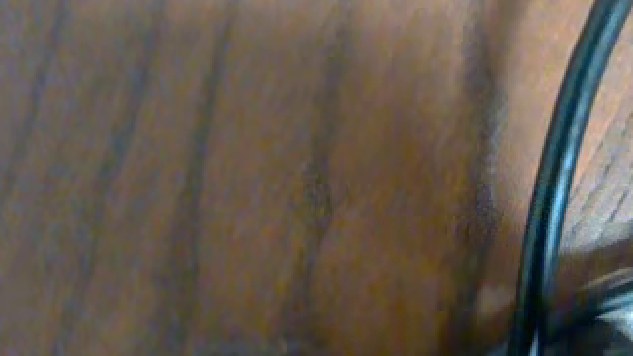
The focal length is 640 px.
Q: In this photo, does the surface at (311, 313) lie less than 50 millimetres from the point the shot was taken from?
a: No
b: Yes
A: a
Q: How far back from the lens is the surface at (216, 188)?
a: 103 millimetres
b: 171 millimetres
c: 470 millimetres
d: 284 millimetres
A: a
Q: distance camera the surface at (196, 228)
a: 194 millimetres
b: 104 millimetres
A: b
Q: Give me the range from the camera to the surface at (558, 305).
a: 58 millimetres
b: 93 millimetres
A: b
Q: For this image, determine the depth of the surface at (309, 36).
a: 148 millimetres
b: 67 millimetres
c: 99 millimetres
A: c
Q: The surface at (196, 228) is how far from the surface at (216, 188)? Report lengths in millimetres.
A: 7 millimetres.
